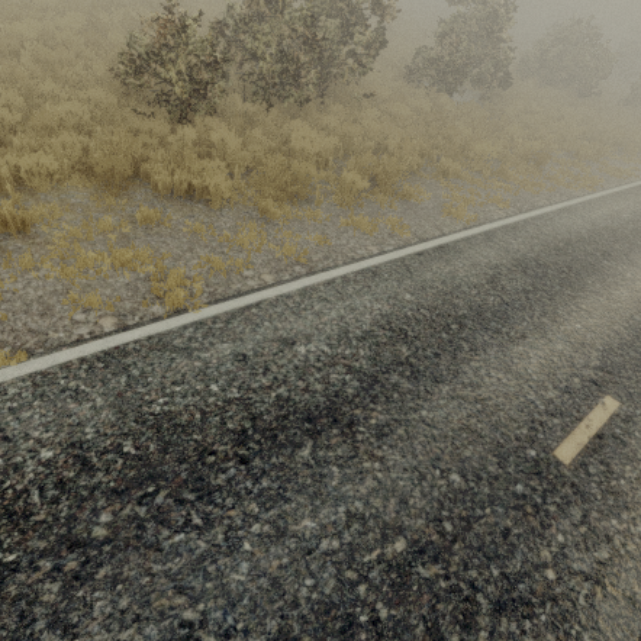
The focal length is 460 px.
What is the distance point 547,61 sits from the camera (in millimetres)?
28654

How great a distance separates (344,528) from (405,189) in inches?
318

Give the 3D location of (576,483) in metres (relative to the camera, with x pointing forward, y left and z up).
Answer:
(4.99, -2.58, -1.69)

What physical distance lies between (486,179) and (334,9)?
6316 millimetres

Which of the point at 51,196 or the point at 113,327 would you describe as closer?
the point at 113,327

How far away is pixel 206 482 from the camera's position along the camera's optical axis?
3.65 metres

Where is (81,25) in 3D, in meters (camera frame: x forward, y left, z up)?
(12.57, 6.59, 8.06)

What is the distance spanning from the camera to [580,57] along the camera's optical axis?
29.1 meters

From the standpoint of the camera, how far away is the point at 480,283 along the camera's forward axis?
7891 millimetres

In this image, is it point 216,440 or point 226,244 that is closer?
point 216,440

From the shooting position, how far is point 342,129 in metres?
11.5

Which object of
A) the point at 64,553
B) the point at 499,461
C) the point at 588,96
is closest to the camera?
the point at 64,553

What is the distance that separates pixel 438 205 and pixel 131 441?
879 centimetres

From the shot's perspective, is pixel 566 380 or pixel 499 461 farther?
pixel 566 380

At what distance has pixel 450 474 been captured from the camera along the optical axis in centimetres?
453

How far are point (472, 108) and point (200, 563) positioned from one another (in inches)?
708

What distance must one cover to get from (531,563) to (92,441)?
12.7 feet

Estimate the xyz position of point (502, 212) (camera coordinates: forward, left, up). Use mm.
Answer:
(11401, -4085, 2435)

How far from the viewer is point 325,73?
513 inches

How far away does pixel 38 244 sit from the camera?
18.4 feet

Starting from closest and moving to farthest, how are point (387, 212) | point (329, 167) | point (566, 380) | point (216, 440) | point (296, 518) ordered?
point (296, 518), point (216, 440), point (566, 380), point (387, 212), point (329, 167)

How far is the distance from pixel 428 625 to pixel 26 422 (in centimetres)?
351

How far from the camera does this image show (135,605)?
9.21 ft
